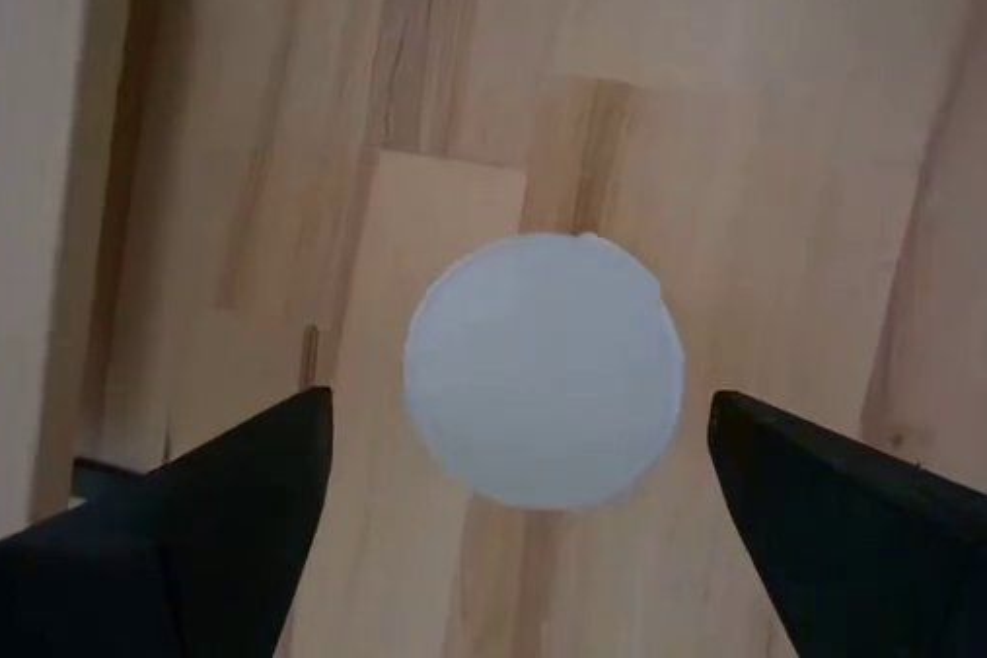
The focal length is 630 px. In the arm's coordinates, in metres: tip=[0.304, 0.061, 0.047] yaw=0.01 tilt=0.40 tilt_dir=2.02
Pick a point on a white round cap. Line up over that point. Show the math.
White round cap: at (546, 368)
Going straight down, the gripper lands at: (535, 423)
Gap right in the picture: about 0.003 m
Gap up in the picture: about 0.010 m
Picture right, in the arm's axes = (cos(yaw), sin(yaw)) = (cos(0.01), sin(0.01)) = (1.000, 0.010)
Picture up, in the arm's axes = (-sin(yaw), cos(yaw)) = (-0.010, 1.000)
Move = gap right * picture right + gap up * picture up = 0.003 * (1.000, 0.010) + 0.010 * (-0.010, 1.000) = (0.003, 0.010) m
Goal = tip + move = (0.304, 0.061) + (0.003, 0.010) = (0.307, 0.071) m
Length of the move = sqrt(0.003^2 + 0.010^2) = 0.010 m
Lined up to begin with (within 0.02 m)? 0.010 < 0.02, so yes
